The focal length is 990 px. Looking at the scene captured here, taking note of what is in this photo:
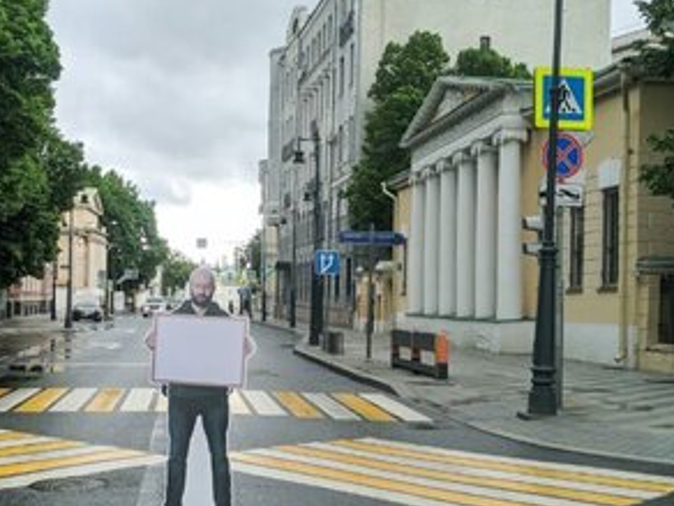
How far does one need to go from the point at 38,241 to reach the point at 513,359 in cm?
2796

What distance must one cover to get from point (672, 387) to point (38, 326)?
1450 inches

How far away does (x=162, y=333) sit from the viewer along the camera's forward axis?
23.3 feet

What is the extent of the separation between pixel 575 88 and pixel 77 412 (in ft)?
30.1

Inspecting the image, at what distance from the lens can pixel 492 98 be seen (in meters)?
36.0

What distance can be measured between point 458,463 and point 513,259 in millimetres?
24576

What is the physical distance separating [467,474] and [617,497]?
152 centimetres

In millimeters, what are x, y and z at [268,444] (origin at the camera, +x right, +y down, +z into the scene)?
(-812, 2294, 11744)

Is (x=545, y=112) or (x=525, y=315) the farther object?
(x=525, y=315)

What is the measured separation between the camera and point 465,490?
9123 millimetres

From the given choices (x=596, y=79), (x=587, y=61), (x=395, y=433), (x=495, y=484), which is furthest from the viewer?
(x=587, y=61)

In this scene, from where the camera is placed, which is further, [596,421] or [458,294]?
[458,294]

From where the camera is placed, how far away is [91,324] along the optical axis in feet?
196

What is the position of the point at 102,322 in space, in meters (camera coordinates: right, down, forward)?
(-15.56, 4.58, 64.61)

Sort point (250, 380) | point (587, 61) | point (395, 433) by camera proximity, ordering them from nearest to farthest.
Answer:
1. point (395, 433)
2. point (250, 380)
3. point (587, 61)

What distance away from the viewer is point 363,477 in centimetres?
955

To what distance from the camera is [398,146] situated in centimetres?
5291

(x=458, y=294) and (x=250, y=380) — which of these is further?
(x=458, y=294)

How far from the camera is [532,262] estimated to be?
116ft

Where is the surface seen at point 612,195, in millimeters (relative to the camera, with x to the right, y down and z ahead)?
(7454, -1508, 28715)

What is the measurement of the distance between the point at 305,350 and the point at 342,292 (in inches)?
1376

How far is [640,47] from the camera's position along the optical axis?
2247 centimetres

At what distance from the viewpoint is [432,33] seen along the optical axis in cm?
5768
